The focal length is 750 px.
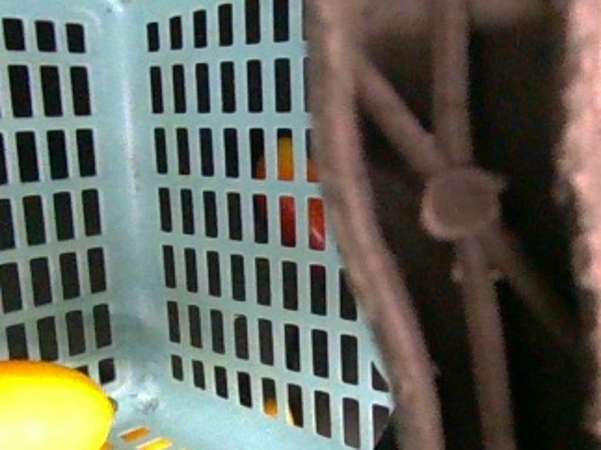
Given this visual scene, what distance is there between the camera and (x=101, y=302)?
355 millimetres

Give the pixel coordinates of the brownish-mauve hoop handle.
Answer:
[477,246]

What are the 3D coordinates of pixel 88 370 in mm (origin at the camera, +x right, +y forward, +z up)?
(-98, 354, -69)

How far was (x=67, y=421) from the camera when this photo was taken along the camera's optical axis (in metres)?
0.292

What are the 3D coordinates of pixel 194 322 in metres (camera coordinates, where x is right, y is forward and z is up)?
(-0.048, 0.346, -0.045)

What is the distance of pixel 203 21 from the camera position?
0.315 metres

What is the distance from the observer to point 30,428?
28.2cm

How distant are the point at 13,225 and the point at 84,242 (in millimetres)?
33

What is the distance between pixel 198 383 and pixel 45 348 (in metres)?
0.069

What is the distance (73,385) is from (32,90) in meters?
0.122

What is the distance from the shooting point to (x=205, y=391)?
1.143 feet

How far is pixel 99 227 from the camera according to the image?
13.84 inches

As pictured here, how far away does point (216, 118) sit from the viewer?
311 millimetres

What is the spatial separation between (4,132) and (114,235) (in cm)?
6.6

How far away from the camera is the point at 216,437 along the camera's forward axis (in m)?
0.336
